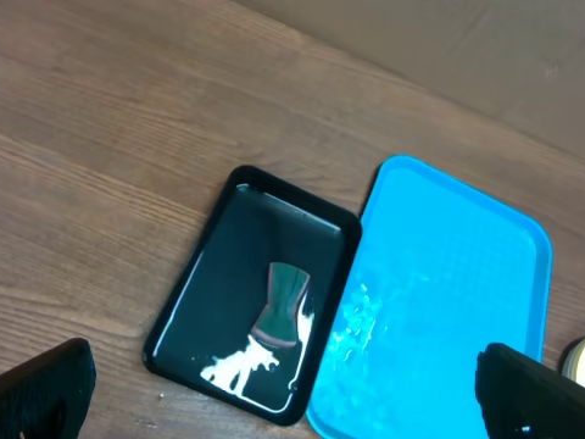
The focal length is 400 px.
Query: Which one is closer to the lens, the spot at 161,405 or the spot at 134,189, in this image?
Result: The spot at 161,405
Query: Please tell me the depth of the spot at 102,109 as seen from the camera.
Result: 52.8 centimeters
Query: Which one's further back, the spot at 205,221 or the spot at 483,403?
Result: The spot at 205,221
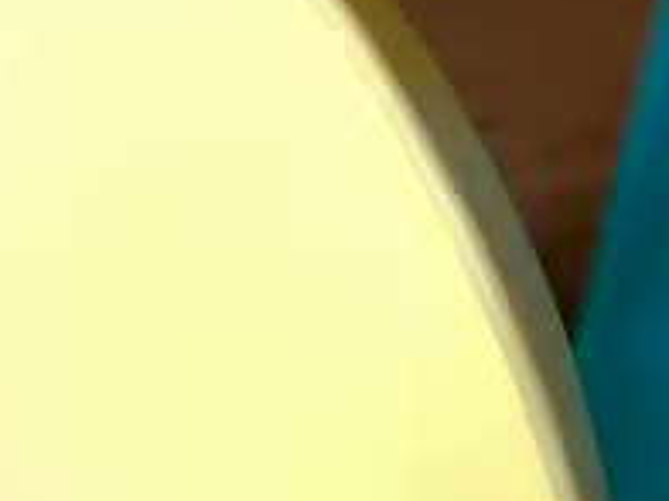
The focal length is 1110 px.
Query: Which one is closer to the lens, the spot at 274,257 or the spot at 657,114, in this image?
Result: The spot at 274,257
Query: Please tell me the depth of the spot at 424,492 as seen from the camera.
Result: 10.1 centimeters
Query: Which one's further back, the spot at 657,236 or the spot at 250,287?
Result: The spot at 657,236
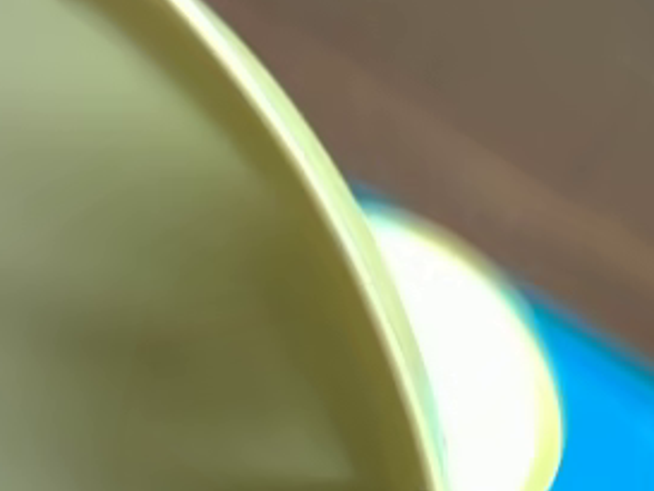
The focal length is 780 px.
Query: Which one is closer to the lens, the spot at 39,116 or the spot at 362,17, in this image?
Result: The spot at 39,116
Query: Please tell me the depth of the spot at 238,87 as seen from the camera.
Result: 9.0 centimeters
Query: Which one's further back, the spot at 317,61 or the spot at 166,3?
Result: The spot at 317,61
